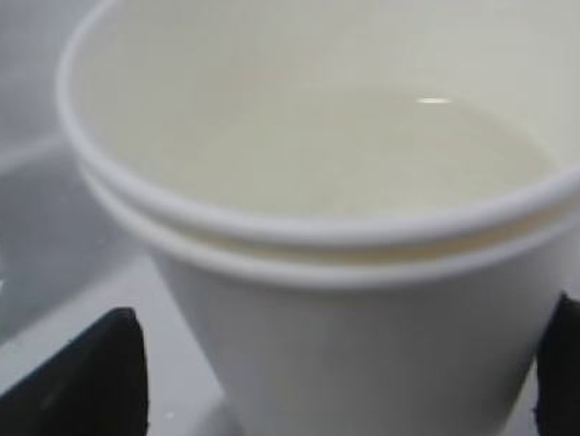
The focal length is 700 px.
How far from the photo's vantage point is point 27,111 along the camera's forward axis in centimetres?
25.3

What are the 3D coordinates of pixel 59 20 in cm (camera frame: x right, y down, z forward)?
(-9.7, -8.4, 30.5)

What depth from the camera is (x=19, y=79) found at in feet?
0.89

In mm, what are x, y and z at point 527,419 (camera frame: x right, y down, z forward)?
(50, 42, 144)

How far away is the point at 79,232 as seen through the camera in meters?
0.20

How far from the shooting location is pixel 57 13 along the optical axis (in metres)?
0.31

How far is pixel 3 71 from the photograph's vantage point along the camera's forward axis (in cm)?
27.7

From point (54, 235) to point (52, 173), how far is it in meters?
0.03

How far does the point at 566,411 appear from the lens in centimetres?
10.5

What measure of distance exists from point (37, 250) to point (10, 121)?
0.07 metres

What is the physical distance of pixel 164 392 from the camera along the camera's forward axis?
0.16 metres

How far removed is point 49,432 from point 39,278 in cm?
11.2

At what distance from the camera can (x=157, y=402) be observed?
0.518ft

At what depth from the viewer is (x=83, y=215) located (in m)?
0.21

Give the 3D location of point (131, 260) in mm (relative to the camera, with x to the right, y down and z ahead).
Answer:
(-42, 11, 191)
